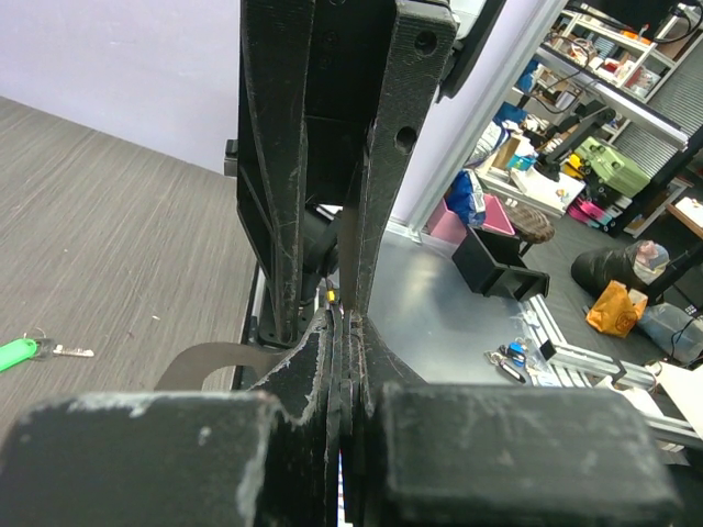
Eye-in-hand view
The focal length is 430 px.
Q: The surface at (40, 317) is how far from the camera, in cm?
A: ~42.1 cm
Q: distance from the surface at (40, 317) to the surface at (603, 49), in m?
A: ~5.348 m
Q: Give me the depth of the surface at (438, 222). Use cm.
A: ~89.6 cm
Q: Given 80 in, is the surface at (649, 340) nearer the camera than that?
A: No
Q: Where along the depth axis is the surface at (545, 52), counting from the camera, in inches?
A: ~33.8 in
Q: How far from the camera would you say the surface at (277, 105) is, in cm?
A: ~14.4 cm
